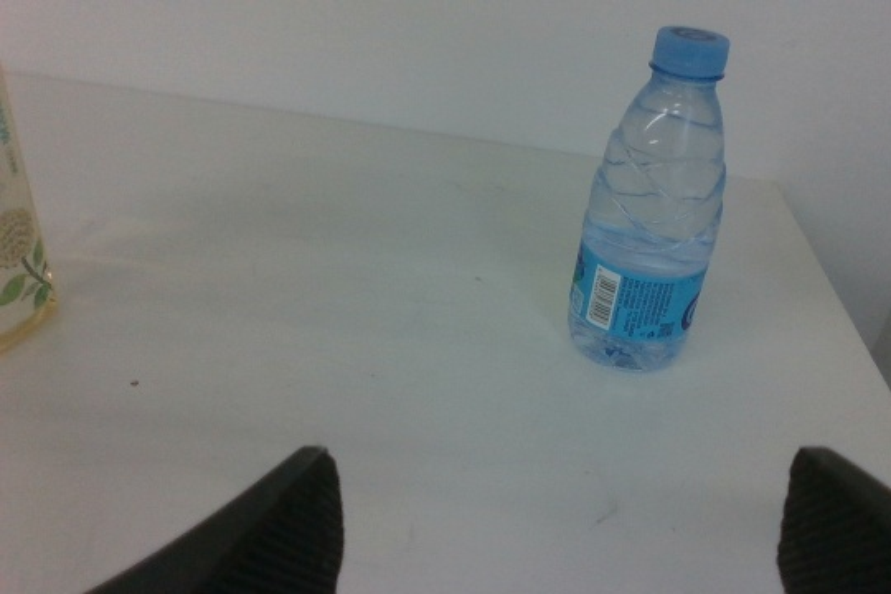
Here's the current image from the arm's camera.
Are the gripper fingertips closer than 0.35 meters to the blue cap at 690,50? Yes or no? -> yes
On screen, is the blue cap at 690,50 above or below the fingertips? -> above
